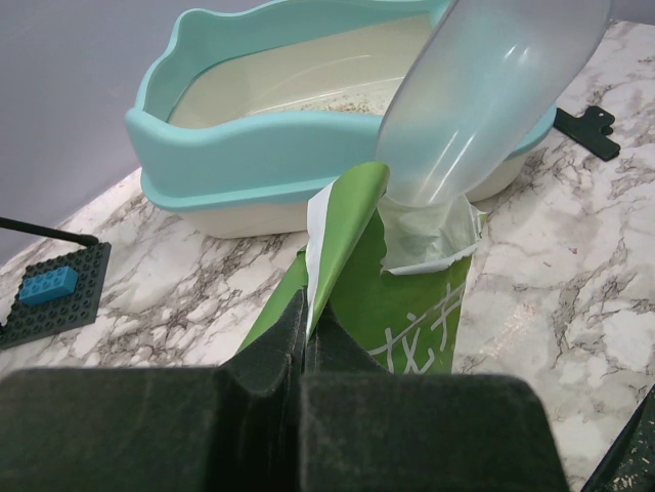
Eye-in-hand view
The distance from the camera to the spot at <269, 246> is 19.5 inches.
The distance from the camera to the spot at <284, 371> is 3.0 inches.
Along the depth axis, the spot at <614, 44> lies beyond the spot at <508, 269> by 6.5 inches.
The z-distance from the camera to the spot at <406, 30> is 22.5 inches.
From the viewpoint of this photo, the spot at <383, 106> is 23.7 inches away.
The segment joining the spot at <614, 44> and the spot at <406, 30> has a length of 11.7 inches.
